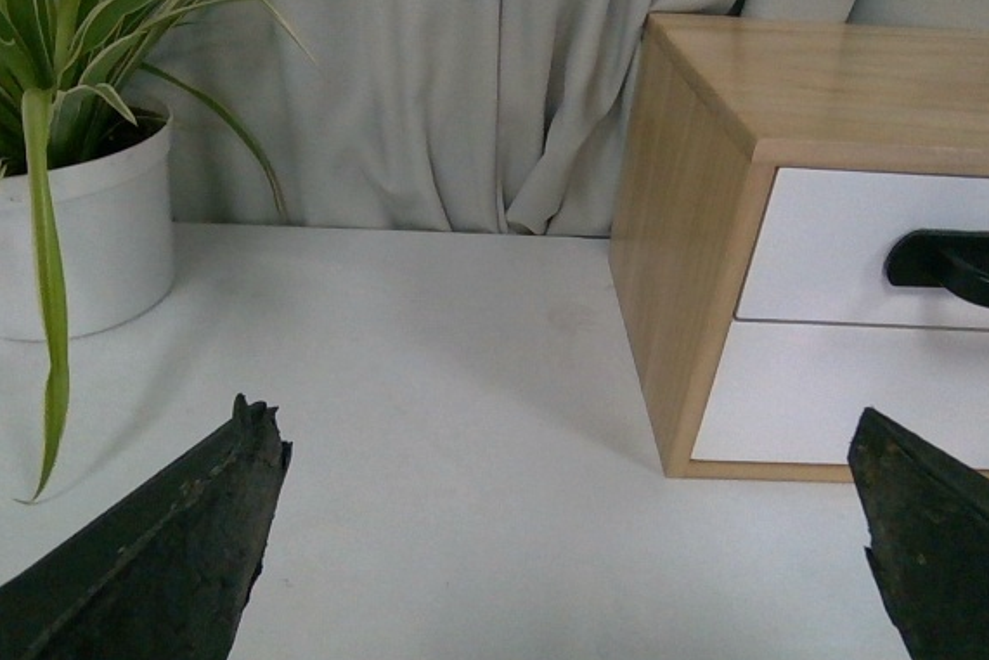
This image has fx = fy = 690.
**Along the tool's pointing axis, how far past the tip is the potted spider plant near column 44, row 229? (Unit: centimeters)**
25.1

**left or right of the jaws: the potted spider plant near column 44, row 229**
left

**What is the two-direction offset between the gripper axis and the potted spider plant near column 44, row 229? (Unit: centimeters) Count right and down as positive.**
(-24.6, 8.0)

